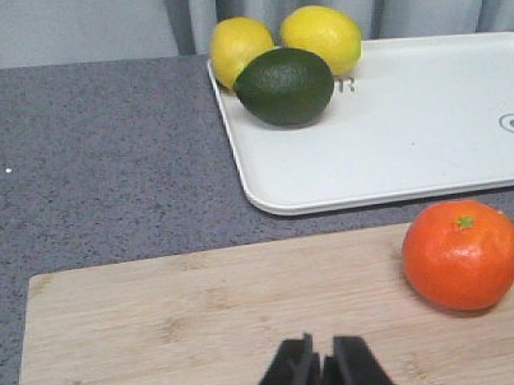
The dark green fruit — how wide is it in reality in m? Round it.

roughly 0.07 metres

